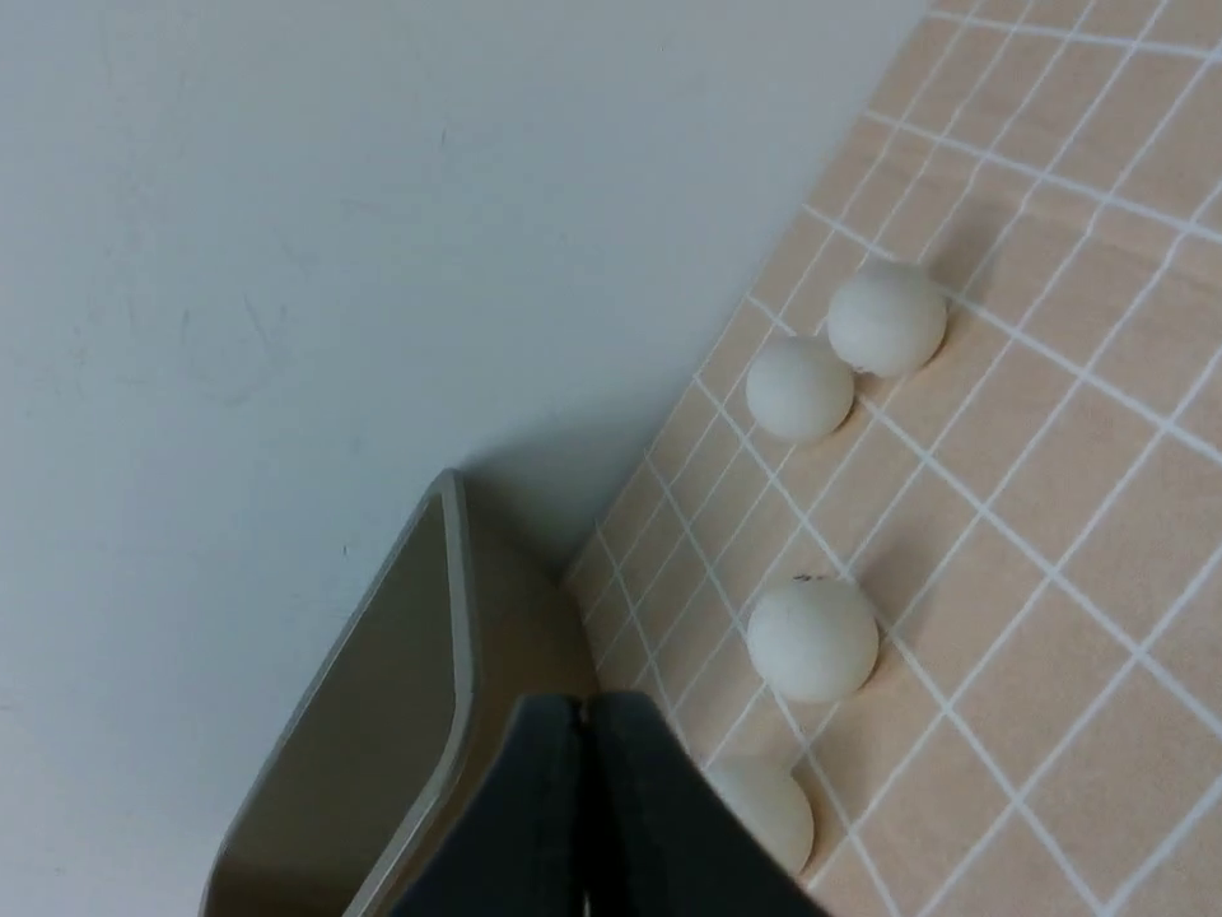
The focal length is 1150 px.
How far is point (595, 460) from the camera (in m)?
0.61
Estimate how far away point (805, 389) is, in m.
0.42
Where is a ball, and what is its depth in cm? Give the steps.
Location: (887, 307)
Edge pixels: (830, 307), (945, 330)
Size in pixels = √((945 - 830)² + (330 - 307)²) = 117 px
Physical size ≈ 3.9 cm
Depth = focal length × physical size / size in pixels = 1150 × 3.9 / 117 = 38.3 cm
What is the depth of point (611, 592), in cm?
56.3
